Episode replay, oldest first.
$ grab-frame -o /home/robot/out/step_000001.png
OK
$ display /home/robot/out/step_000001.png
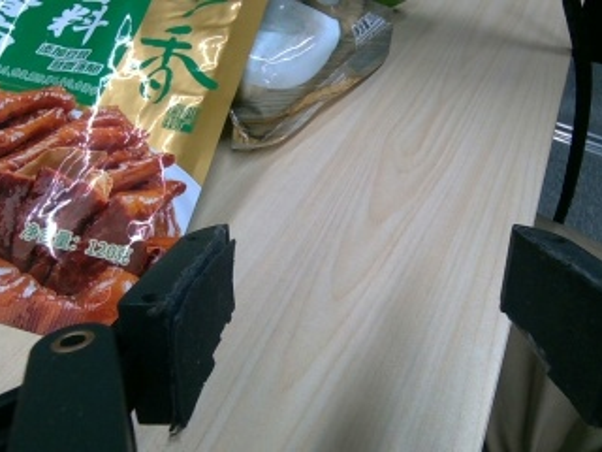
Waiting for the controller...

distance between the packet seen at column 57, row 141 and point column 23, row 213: 33 millimetres
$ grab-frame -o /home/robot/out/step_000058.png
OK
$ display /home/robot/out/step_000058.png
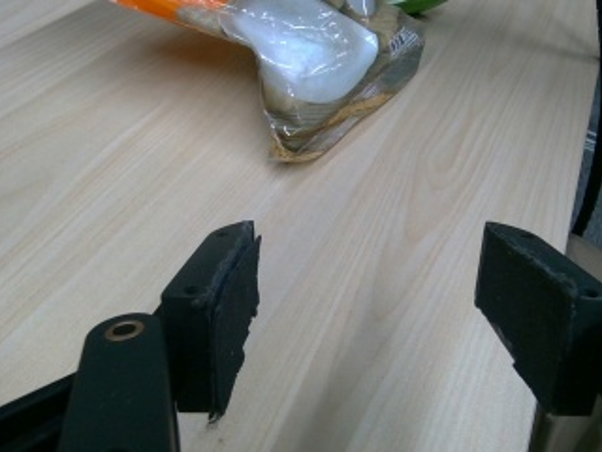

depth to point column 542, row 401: 74 millimetres
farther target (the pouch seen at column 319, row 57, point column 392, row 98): point column 392, row 98
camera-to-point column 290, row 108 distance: 205 millimetres
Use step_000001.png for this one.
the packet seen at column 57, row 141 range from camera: 182 millimetres
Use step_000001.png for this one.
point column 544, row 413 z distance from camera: 231 millimetres
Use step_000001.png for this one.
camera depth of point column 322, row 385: 146 millimetres
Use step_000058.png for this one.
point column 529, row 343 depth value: 79 millimetres
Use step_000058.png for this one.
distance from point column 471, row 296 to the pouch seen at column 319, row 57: 141 millimetres
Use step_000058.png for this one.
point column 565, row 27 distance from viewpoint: 306 millimetres
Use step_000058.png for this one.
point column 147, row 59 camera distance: 264 millimetres
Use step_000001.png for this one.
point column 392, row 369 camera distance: 149 millimetres
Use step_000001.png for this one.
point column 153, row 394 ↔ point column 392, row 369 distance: 101 millimetres
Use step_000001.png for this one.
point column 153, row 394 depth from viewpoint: 70 millimetres
